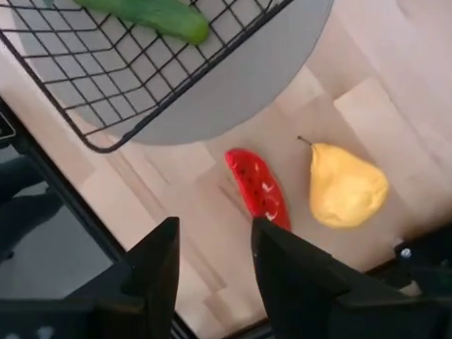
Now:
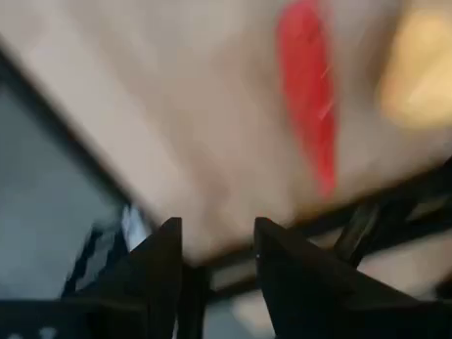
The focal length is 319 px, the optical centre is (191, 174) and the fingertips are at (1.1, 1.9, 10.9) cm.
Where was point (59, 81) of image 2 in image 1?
[99, 202]
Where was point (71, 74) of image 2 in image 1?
[107, 198]
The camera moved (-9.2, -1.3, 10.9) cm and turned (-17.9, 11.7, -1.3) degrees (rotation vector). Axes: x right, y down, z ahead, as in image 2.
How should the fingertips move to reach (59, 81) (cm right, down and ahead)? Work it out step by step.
Same point in image 1: (99, 202)
Lens distortion: small
Without the rotation = (99, 202) rotated by (17.9, -11.7, 1.3) degrees = (20, 96)
Disparity in x = 20 - 59 = -39 px
Pixels from centre = 20 - 191 = -171 px
Depth = (focal length * move right - pixels from centre * move ahead) / disparity = (319 * (-9.2) - (-171) * 10.9) / (-39) = (-2934.8 - (-1863.9)) / (-39) = -1070.9 / (-39) = 27.5 cm
Right of the camera ~ -11.5 cm
Down from the camera ~ -8.0 cm
From the fingertips = (right, down, depth) - fingertips = (-11.5, -8.0, 27.5) - (1.1, 1.9, 10.9) = (-12.6, -9.9, 16.6) cm
Between the fingers? no
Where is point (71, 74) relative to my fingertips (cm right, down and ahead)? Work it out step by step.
Same point in image 1: (107, 198)
Lens distortion: small
Without the rotation = (107, 198) rotated by (17.9, -11.7, 1.3) degrees = (29, 91)
Disparity in x = 29 - 71 = -42 px
Pixels from centre = 29 - 191 = -162 px
Depth = (focal length * move right - pixels from centre * move ahead) / disparity = (319 * (-9.2) - (-162) * 10.9) / (-42) = (-2934.8 - (-1765.8)) / (-42) = -1169 / (-42) = 27.8 cm
Right of the camera = (x - centre x) * depth / focal length = (71 - 191) * 27.8 / 319 = -10.5 cm
Down from the camera = (y - centre y) * depth / focal length = (74 - 174) * 27.8 / 319 = -8.7 cm
From the fingertips = (right, down, depth) - fingertips = (-10.5, -8.7, 27.8) - (1.1, 1.9, 10.9) = (-11.6, -10.6, 16.9) cm
Between the fingers? no
